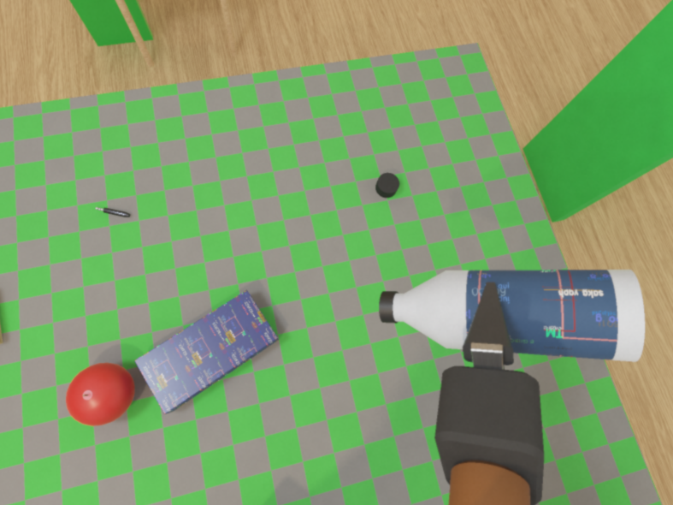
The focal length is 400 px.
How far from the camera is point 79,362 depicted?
0.578 meters

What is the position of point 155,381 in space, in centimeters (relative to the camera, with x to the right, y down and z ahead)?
(-24.7, 17.6, 54.5)

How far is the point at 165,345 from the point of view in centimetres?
56.0

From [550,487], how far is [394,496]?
0.758ft

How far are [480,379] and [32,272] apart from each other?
0.658 m

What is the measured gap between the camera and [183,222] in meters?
0.651

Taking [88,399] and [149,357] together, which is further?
[149,357]

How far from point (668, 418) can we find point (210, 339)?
1869mm

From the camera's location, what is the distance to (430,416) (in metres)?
0.600

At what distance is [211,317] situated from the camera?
1.890ft

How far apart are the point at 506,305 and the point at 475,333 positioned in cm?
5.5

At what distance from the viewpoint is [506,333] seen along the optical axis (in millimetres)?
265

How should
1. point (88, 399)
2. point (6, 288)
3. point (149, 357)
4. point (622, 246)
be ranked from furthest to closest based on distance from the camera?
point (622, 246), point (6, 288), point (149, 357), point (88, 399)

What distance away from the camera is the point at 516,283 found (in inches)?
12.40

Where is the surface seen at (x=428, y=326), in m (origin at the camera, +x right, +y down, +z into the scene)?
(0.078, 0.063, 0.342)

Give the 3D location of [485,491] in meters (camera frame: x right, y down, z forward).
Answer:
(0.083, 0.133, 0.223)

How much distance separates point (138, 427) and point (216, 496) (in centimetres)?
14.4

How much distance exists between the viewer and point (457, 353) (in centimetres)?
63.0

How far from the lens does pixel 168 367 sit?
1.810 ft

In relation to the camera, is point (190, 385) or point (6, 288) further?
point (6, 288)

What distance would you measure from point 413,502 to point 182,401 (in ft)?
1.151

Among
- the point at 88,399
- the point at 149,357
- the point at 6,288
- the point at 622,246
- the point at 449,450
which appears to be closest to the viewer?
the point at 449,450
